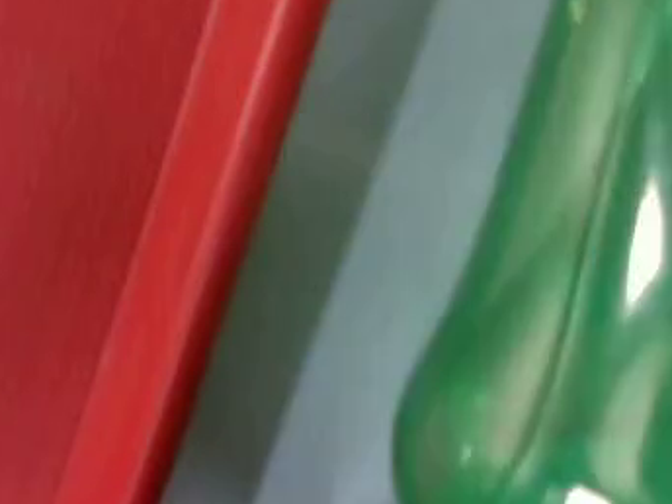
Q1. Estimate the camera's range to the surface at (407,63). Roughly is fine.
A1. 11 centimetres

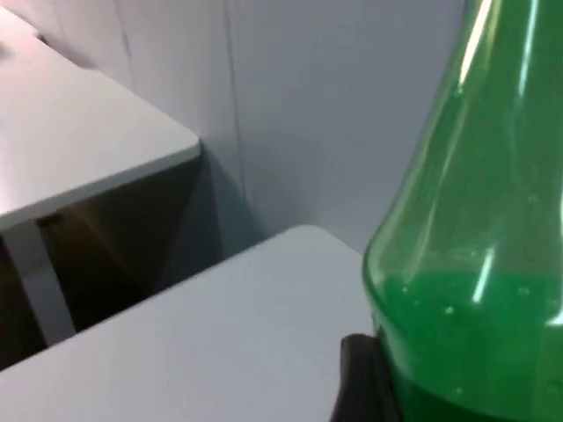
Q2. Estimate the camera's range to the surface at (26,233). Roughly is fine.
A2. 97 centimetres

